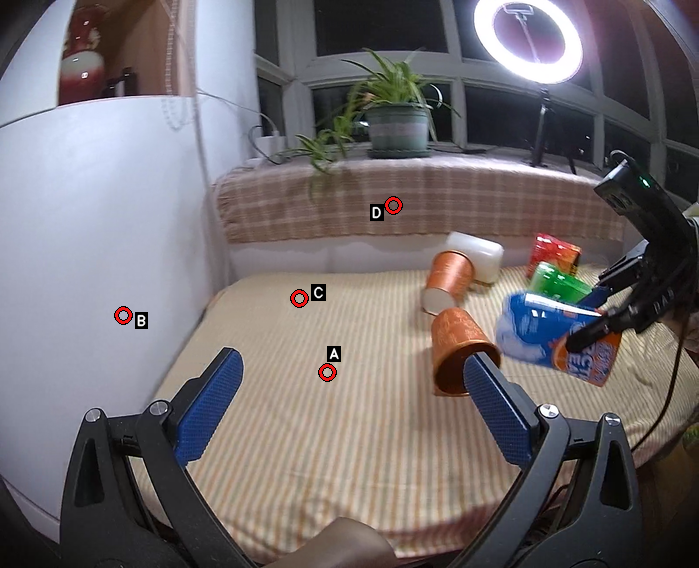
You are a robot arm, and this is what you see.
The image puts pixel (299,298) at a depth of 44.3 cm.
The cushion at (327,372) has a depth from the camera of 29.9 cm.
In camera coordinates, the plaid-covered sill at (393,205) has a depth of 45.7 cm.
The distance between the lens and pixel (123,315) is 27.6 cm.
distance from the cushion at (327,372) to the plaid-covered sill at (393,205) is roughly 30.2 cm
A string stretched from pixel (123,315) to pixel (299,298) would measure 28.9 cm.
